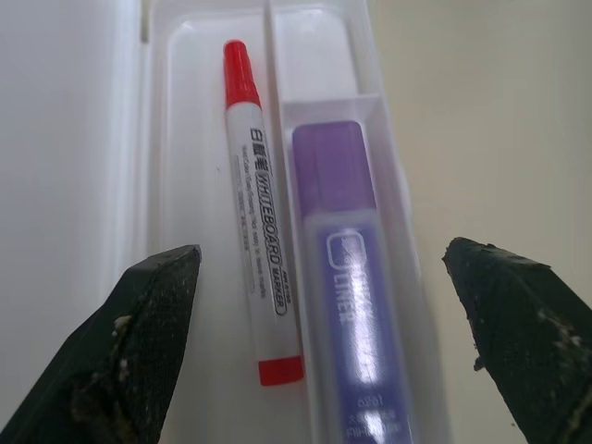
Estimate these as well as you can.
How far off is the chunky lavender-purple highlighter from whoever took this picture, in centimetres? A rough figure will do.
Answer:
approximately 12 centimetres
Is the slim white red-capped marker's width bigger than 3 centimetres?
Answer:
nope
